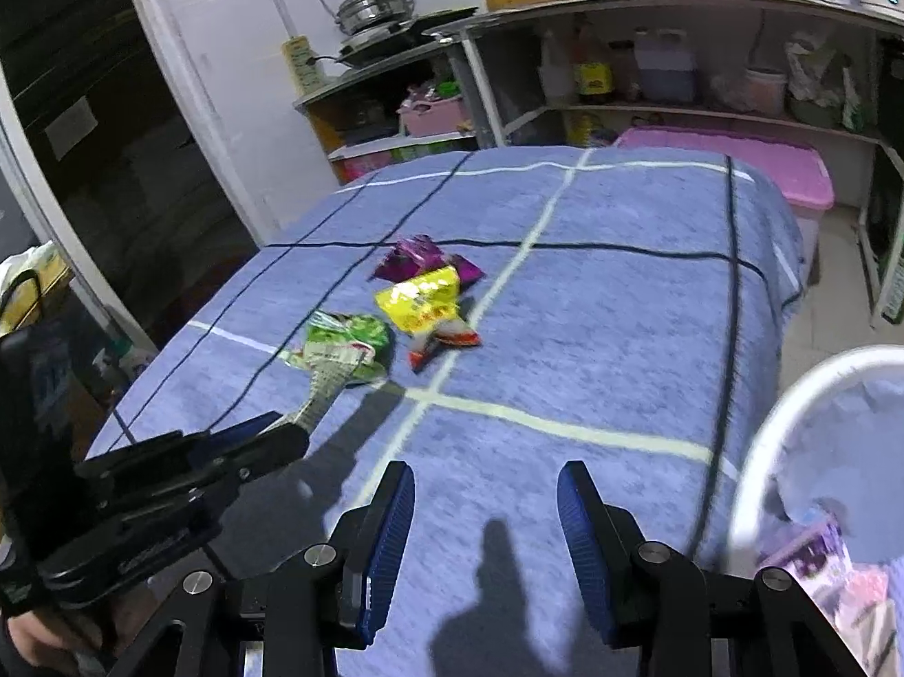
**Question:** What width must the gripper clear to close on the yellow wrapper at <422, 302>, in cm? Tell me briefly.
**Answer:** In reality, the yellow wrapper at <422, 302> is 5 cm wide.

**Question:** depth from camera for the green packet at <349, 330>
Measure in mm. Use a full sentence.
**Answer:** The green packet at <349, 330> appears at a camera distance of 267 mm.

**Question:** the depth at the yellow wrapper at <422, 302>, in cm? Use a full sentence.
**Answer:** Relative to the camera, the yellow wrapper at <422, 302> sits at a depth of 26 cm.

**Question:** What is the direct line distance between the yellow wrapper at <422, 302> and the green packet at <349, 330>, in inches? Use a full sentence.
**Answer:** The distance separating the yellow wrapper at <422, 302> and the green packet at <349, 330> is roughly 2 in.

